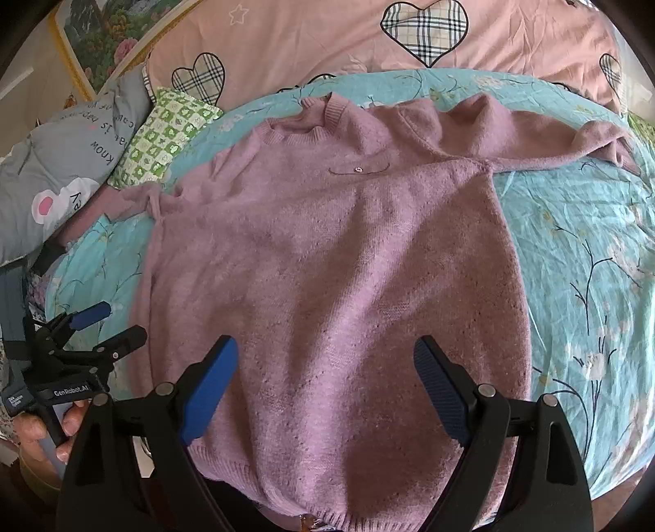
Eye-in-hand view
**At what distance from the camera does the surface at 511,243 appear? Roughly is fine. Spell it out.**
Sixteen centimetres

**Estimate depth: the surface at 392,140. Roughly is fine. Spell it out.**
Thirty centimetres

**Which has the lower depth value, the surface at 339,376 or the surface at 451,106?**
The surface at 339,376

**How far is the surface at 497,327 from where the picture was taken? Roughly is fine. Spell it out.**
Thirteen centimetres

**How far is the surface at 511,243 from the surface at 398,384? Roughly is fine. Spell it out.**
Fourteen centimetres

**Estimate the distance from the camera to the surface at 228,474. Roughly is fine. Spell it out.**
Fifteen centimetres

